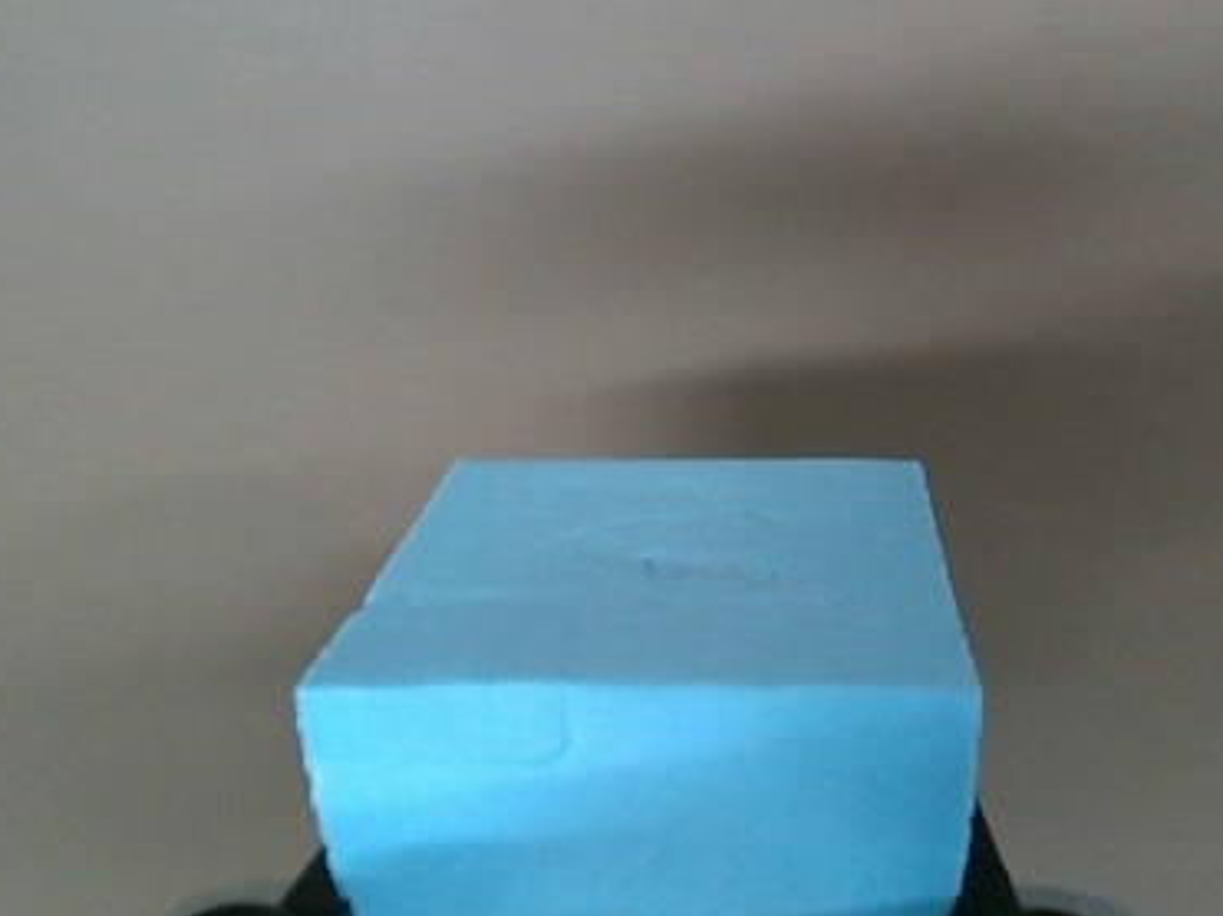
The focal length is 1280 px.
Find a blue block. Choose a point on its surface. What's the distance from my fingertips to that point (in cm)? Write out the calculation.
Where the fingertips would meet: at (675, 813), depth ~ 16.4 cm
Blue block: at (637, 729), depth ~ 11.7 cm
Ahead = object depth - fingertip depth = 11.7 - 16.4 = -4.7 cm
Right of the fingertips ~ 0.0 cm
Down from the fingertips ~ -2.6 cm
Total distance = sqrt(ahead**2 + right**2 + down**2) = sqrt((-4.7)**2 + 0.0**2 + (-2.6)**2) = 5.4 cm
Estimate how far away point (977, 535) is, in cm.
26.1
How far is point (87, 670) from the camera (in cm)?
26.4
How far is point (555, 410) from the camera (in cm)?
25.3
